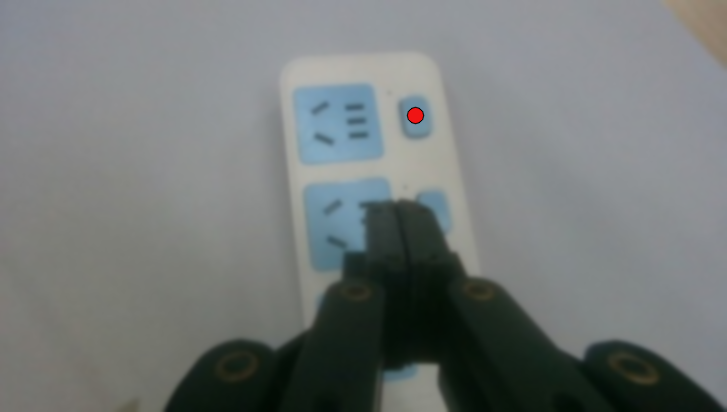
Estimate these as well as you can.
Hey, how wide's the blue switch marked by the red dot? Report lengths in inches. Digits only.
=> 0.5
